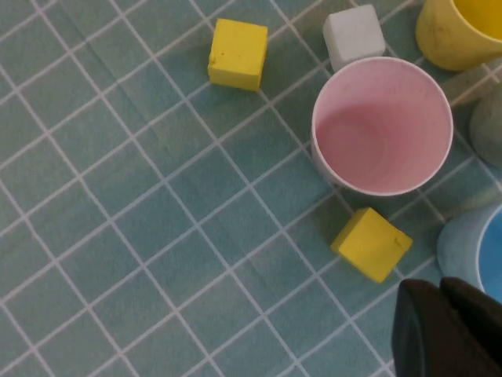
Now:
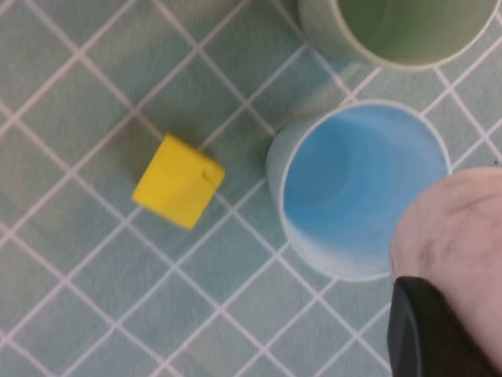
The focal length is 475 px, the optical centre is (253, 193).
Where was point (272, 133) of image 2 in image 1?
[443, 219]
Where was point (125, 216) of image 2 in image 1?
[316, 270]
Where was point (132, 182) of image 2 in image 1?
[325, 243]
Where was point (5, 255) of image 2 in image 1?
[224, 287]
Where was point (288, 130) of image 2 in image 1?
[466, 214]
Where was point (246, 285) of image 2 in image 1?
hidden
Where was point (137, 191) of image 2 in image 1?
[343, 245]
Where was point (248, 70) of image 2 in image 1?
hidden
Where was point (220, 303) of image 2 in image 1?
[385, 360]
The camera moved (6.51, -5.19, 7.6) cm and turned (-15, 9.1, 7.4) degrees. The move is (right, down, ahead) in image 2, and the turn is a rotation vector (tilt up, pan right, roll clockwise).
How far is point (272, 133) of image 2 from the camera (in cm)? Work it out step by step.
Same point in image 1: (443, 219)
Lens distortion: small
Corrected for the turn = (443, 219) rotated by (15, -9.1, -7.4) degrees = (357, 75)
Parallax in x = 357 - 272 = 85 px
Pixels from centre = 357 - 253 = 104 px
Depth = (focal length * move right - pixels from centre * move ahead) / parallax = (475 * 6.51 - 104 * 7.6) / 85 = (3092.25 - 790.4) / 85 = 2301.85 / 85 = 27.1 cm
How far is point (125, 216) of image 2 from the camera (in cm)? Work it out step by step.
Same point in image 1: (316, 270)
Lens distortion: small
Corrected for the turn = (316, 270) rotated by (15, -9.1, -7.4) degrees = (241, 141)
Parallax in x = 241 - 125 = 116 px
Pixels from centre = 241 - 253 = -12 px
Depth = (focal length * move right - pixels from centre * move ahead) / parallax = (475 * 6.51 - (-12) * 7.6) / 116 = (3092.25 - (-91.2)) / 116 = 3183.45 / 116 = 27.4 cm
